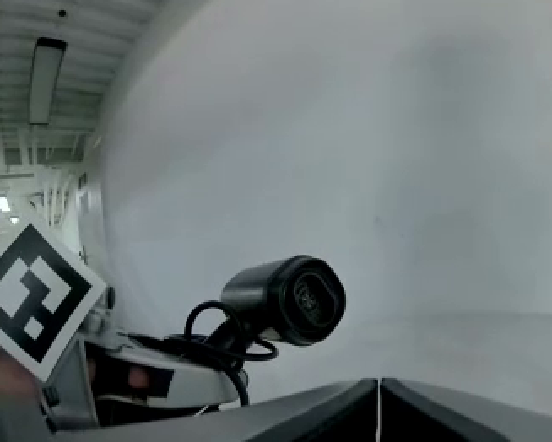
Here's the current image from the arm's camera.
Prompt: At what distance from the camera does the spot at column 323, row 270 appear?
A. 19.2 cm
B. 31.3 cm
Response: A. 19.2 cm

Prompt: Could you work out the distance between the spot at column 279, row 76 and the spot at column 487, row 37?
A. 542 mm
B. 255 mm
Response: A. 542 mm

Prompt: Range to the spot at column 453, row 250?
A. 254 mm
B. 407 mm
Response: B. 407 mm

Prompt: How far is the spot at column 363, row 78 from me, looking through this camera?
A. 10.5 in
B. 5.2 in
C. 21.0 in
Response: C. 21.0 in

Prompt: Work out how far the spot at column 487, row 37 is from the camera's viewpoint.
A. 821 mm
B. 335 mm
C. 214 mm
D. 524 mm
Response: B. 335 mm

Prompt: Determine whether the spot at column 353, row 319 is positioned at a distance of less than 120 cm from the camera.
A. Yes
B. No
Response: A. Yes

